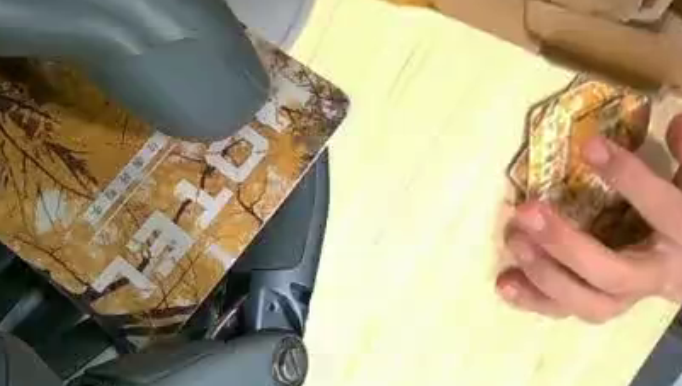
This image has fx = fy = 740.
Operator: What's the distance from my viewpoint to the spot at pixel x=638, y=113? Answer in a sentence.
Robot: The spot at pixel x=638, y=113 sits 14.9 inches from the camera.
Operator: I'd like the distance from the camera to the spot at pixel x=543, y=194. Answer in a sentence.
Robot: The spot at pixel x=543, y=194 lies at roughly 13.7 inches from the camera.
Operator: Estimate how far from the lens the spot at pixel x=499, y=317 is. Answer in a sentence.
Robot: The estimated depth of the spot at pixel x=499, y=317 from the camera is 15.1 inches.
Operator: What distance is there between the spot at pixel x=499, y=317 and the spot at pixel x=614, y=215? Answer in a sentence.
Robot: The distance from the spot at pixel x=499, y=317 to the spot at pixel x=614, y=215 is 3.1 inches.
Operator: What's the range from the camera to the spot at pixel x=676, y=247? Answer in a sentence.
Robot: By my estimate, the spot at pixel x=676, y=247 is 13.9 inches from the camera.
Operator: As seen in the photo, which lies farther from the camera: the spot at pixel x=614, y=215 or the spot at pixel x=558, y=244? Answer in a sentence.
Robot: In this photo, of the spot at pixel x=614, y=215 and the spot at pixel x=558, y=244, the more distant one is the spot at pixel x=614, y=215.
